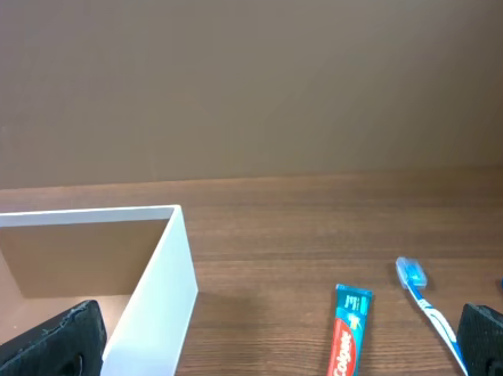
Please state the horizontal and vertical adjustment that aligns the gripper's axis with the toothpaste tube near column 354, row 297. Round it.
Right: 6cm; down: 17cm
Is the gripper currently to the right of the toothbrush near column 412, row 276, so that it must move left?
No
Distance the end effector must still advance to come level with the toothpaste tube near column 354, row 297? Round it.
20cm
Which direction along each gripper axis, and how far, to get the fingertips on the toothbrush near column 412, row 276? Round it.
Right: 12cm; down: 17cm; forward: 23cm
